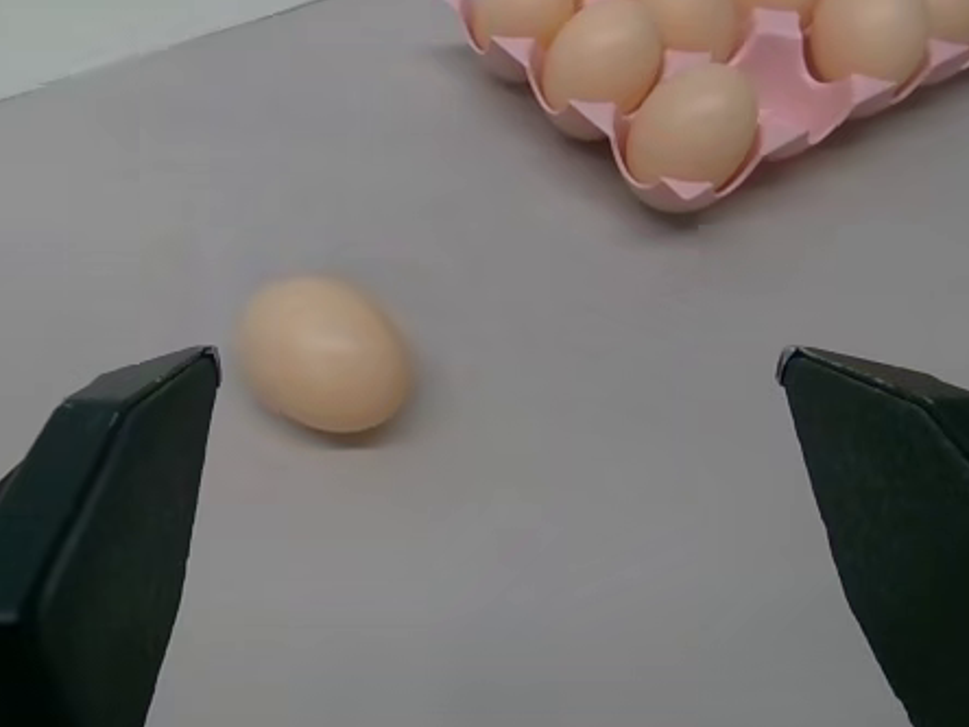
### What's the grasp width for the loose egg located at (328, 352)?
43 mm

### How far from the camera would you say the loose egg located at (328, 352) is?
212 mm

